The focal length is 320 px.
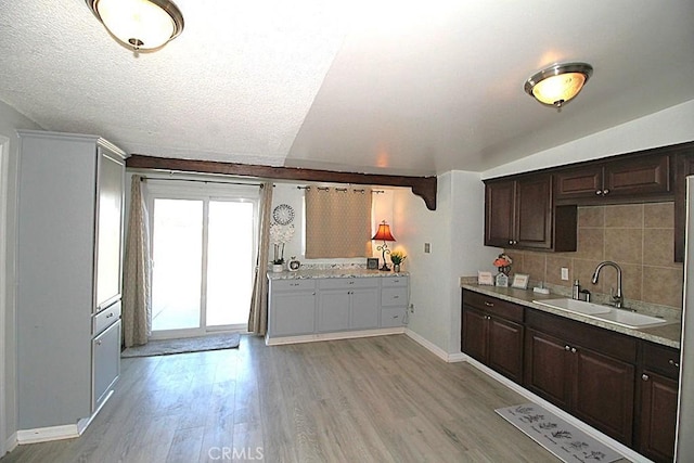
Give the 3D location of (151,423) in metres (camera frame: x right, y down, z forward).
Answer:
(-1.55, 1.52, 2.52)

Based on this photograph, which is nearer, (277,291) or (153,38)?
(153,38)

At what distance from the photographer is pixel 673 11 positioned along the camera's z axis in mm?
1339

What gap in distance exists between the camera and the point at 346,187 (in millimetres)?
5004

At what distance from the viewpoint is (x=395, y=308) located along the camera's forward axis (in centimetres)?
473

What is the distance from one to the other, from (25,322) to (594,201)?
4.44 metres

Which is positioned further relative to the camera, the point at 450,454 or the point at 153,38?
the point at 450,454

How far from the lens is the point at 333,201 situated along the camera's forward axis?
16.3 ft

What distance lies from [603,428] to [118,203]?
426 centimetres

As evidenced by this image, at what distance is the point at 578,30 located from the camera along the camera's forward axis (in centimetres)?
144

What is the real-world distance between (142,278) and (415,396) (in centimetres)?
359

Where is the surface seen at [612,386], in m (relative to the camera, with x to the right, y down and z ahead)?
(1.89, 1.10, 2.26)

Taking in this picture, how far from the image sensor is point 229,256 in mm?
4672

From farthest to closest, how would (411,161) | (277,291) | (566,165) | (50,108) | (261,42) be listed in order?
(277,291) → (411,161) → (566,165) → (50,108) → (261,42)

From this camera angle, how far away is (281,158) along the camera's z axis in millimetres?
3279

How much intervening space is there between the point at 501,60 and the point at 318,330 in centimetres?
373

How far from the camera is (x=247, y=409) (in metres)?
2.74

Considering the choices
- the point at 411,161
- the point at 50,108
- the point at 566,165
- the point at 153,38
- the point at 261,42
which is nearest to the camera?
the point at 153,38

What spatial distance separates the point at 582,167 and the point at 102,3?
3.28 metres

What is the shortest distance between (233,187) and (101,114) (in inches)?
95.7

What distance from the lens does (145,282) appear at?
13.6ft

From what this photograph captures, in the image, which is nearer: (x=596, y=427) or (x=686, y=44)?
(x=686, y=44)

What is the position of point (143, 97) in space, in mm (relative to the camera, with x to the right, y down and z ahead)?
(-1243, -822, 1942)
